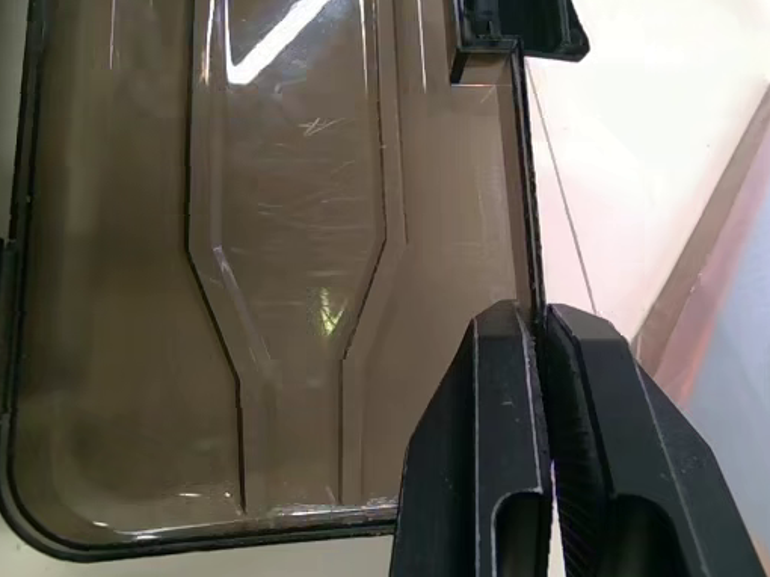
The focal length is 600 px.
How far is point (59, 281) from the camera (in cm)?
9.5
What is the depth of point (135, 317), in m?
0.097
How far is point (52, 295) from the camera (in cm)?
9.4
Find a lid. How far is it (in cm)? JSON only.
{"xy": [267, 222], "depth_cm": 10.7}
